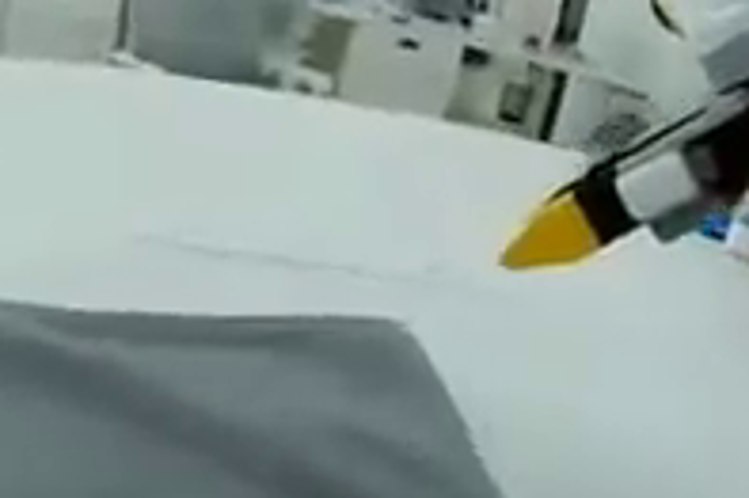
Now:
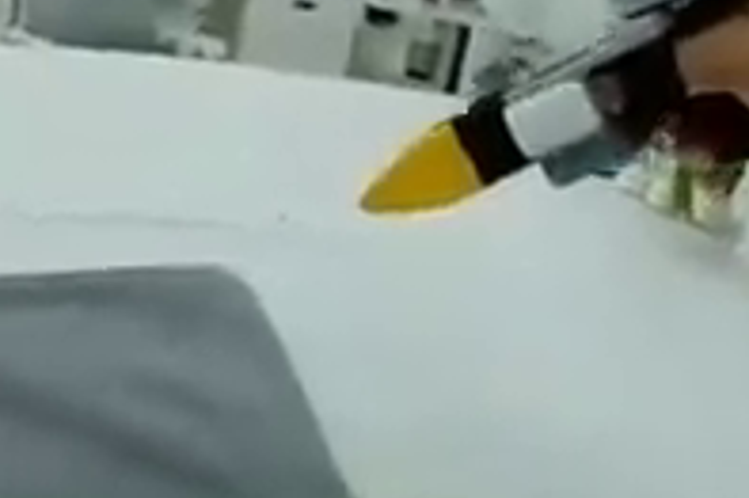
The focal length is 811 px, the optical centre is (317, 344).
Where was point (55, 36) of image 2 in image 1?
[164, 62]
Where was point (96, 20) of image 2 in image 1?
[203, 47]
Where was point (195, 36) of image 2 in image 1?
[299, 68]
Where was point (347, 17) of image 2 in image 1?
[449, 57]
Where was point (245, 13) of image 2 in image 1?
[348, 48]
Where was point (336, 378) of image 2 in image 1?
[498, 434]
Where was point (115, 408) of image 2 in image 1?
[302, 454]
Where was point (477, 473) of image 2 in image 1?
out of view
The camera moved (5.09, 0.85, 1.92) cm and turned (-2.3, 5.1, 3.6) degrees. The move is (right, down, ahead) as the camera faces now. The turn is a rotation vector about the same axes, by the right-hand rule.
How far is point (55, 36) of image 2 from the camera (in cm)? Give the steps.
Same point in image 1: (164, 62)
Lens distortion: too large to triangulate
Depth by eye ≈ 225.1 cm
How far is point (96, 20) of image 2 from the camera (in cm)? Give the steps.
Same point in image 1: (203, 47)
Lens distortion: too large to triangulate
Depth by eye ≈ 231.1 cm
